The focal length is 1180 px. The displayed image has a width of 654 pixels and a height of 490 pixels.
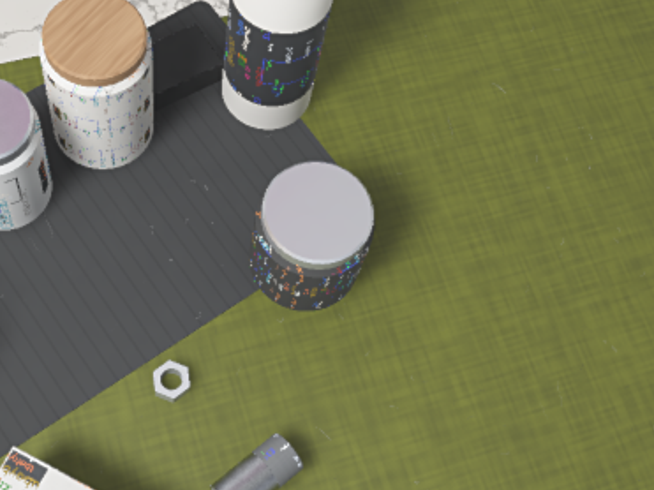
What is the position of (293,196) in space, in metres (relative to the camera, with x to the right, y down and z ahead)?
(-0.024, -0.035, 0.854)

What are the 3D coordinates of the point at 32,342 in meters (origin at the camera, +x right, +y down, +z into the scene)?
(-0.223, 0.074, 0.894)

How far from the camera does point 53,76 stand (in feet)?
2.748

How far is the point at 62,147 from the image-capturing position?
942 mm

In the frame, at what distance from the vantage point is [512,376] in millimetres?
933

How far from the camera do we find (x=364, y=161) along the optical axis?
3.241 ft

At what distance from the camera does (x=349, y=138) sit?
99.4 cm

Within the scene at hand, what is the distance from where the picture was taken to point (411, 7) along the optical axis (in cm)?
105.2

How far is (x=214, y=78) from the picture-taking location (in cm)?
98.7

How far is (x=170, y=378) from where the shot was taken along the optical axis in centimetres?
89.8

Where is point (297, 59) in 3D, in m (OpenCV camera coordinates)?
(-0.023, -0.141, 0.888)

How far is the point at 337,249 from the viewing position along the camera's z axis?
843 mm
